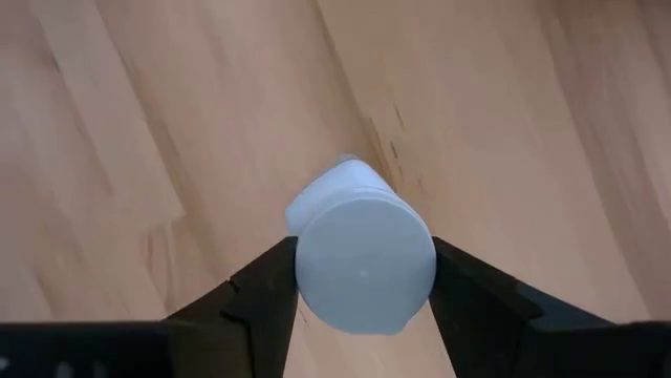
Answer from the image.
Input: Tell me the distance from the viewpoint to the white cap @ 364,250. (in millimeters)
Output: 93mm.
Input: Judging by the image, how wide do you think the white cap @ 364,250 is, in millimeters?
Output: 49mm.
